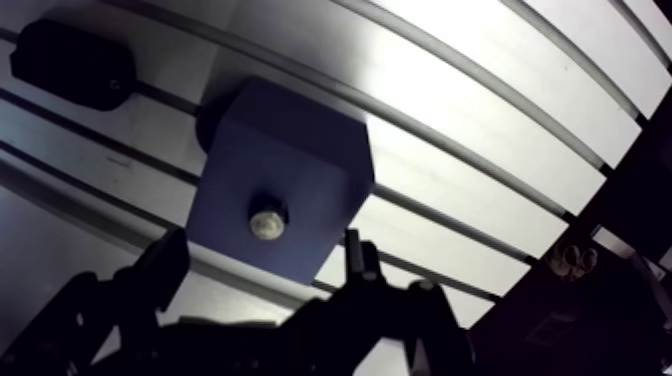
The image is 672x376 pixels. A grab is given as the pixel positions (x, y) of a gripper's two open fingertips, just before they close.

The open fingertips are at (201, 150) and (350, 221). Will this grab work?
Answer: Yes

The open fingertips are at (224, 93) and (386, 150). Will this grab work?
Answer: Yes

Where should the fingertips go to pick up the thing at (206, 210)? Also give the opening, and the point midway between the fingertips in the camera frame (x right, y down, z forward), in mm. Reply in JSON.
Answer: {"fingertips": [[197, 156], [352, 221]], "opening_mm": 90, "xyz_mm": [-29, -5, 200]}

